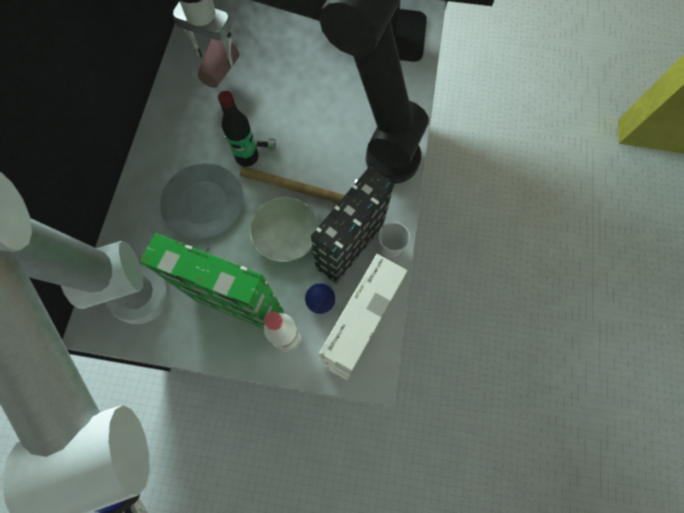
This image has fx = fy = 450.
Operator: Which one's nearer, the ball near (320,298) or the box near (212,280)?
Robot: box
Operator: Ranking the point at (300,224) and the point at (278,414) by distance from the camera, which comes out farther?
Robot: point at (278,414)
Operator: How far is the point at (627,18) from where the picture was taken, in mm? Number only.
Robot: 2158
Operator: Kindly provide the distance between the box near (212,280) and the point at (176,365). In mm, please. Number only.
Robot: 356
